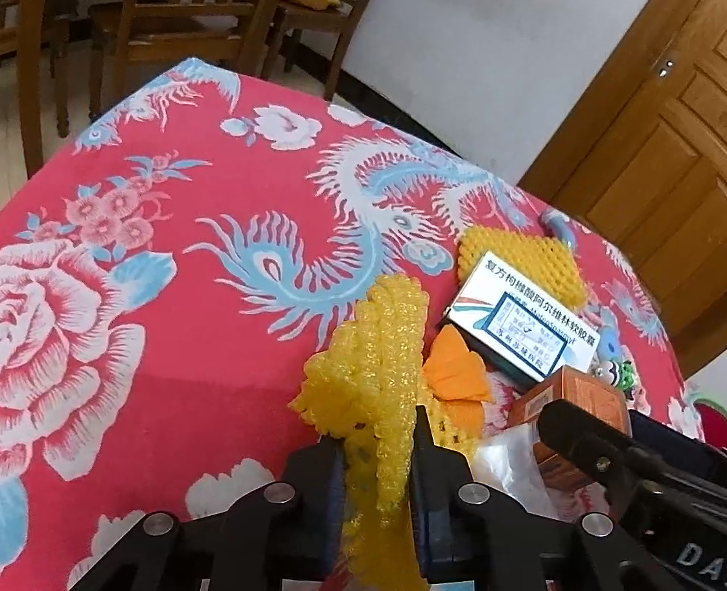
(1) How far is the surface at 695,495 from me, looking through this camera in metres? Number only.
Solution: 0.067
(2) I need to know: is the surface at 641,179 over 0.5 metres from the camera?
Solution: yes
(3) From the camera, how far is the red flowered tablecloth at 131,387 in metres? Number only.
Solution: 0.136
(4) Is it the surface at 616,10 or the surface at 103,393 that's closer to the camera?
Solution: surface at 103,393
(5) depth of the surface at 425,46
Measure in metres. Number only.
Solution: 1.393
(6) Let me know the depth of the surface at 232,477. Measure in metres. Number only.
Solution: 0.130
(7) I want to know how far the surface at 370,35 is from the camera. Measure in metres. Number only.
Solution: 1.527
